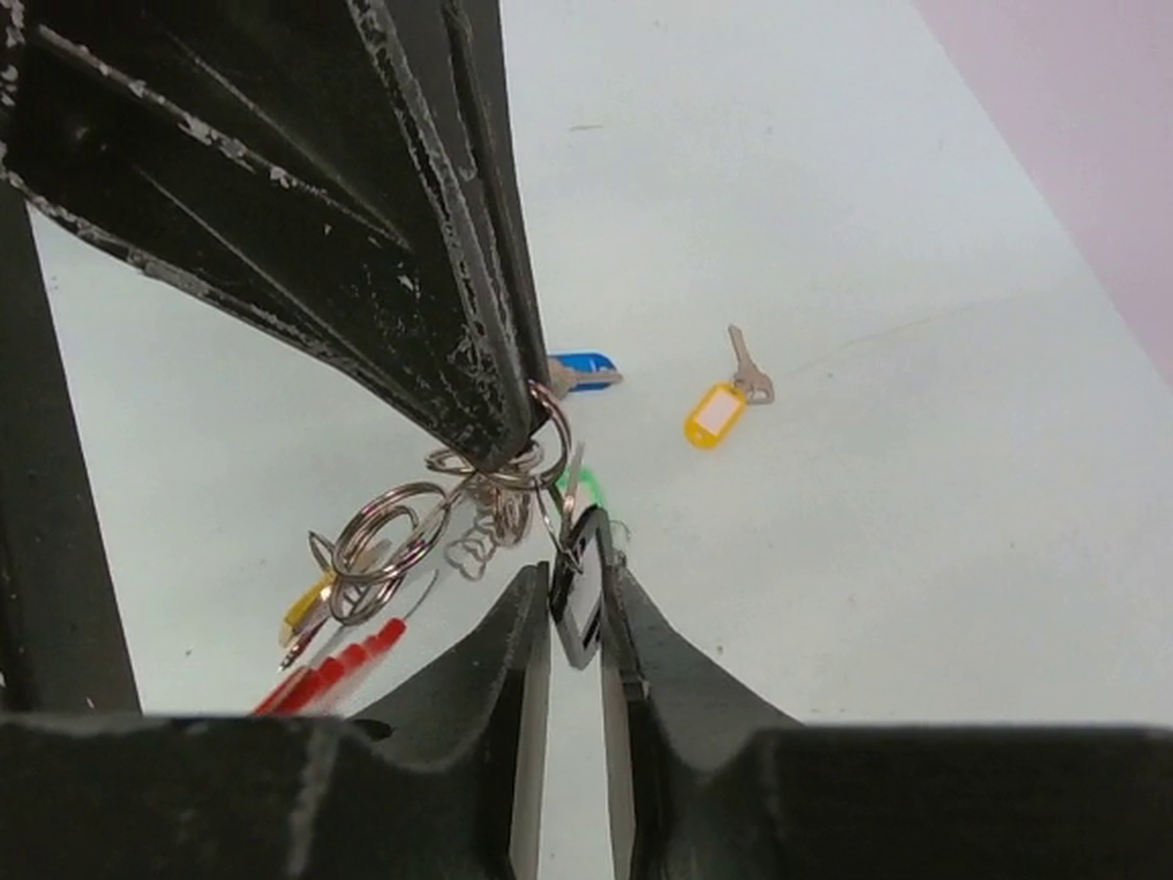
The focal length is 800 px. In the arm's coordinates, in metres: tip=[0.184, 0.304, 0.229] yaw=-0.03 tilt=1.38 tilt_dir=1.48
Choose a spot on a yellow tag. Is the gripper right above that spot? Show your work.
Yellow tag: at (722, 407)
Going straight down, the gripper lands at: (427, 759)
Offset right in the picture: about 0.147 m
Offset up in the picture: about 0.195 m
Picture right, in the arm's axes = (cos(yaw), sin(yaw)) = (cos(-0.03), sin(-0.03)) = (1.000, -0.030)
Picture up, in the arm's axes = (-sin(yaw), cos(yaw)) = (0.030, 1.000)
Move = offset right * picture right + offset up * picture up = 0.147 * (1.000, -0.030) + 0.195 * (0.030, 1.000) = (0.153, 0.191) m
New position = tip + move = (0.184, 0.304) + (0.153, 0.191) = (0.337, 0.495) m
Distance to move = sqrt(0.153^2 + 0.191^2) = 0.245 m
Lined up (within 0.02 m)? 0.245 >= 0.02, so no
